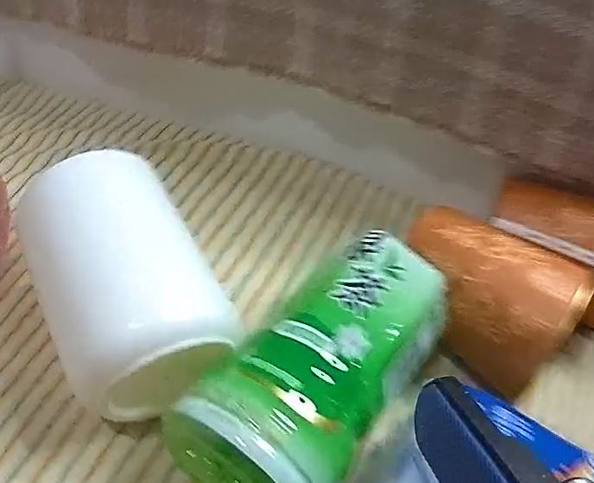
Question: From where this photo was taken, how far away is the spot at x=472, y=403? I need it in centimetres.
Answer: About 10.0 cm.

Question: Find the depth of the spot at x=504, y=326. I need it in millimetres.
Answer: The camera is 214 mm from the spot at x=504, y=326.

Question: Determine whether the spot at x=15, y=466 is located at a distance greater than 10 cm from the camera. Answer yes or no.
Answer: Yes

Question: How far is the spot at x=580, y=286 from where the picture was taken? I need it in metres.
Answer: 0.208 m from the camera.

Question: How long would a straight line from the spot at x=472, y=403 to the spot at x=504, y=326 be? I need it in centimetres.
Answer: Just about 12.5 cm.

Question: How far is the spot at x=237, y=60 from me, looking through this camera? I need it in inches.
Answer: The depth is 11.4 in.

